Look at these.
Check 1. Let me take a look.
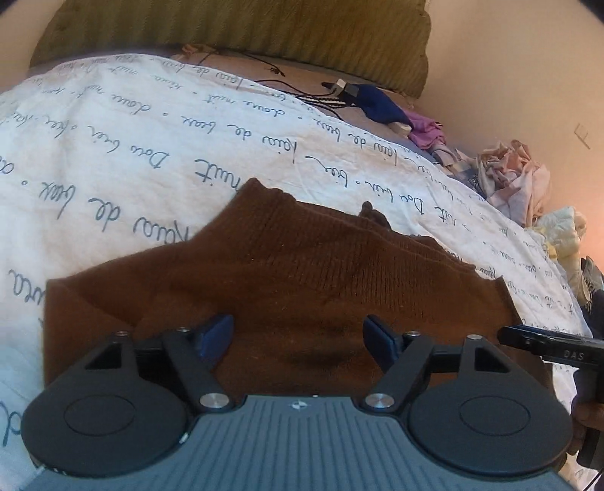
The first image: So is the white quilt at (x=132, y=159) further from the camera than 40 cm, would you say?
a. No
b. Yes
a
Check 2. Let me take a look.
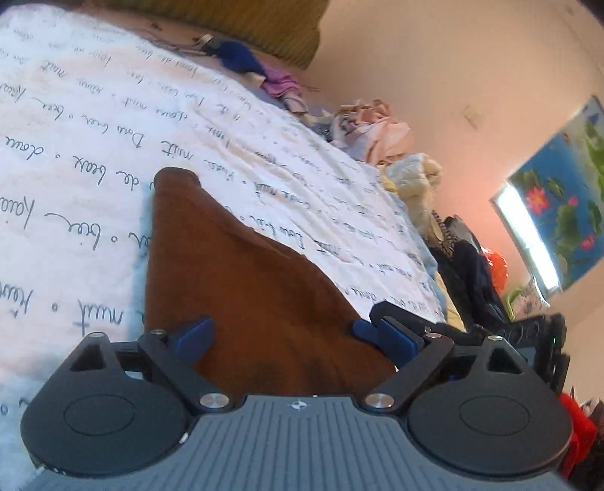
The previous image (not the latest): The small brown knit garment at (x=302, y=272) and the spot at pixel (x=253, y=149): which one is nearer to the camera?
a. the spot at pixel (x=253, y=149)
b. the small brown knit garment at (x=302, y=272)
b
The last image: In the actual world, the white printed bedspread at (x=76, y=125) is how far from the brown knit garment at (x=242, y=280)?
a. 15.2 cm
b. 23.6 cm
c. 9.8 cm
b
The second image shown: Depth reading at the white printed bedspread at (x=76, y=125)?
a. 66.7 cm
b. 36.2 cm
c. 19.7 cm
c
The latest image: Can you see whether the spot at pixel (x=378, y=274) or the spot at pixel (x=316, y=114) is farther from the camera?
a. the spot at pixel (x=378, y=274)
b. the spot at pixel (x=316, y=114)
b
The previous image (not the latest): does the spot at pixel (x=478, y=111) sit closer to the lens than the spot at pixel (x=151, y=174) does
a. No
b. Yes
a
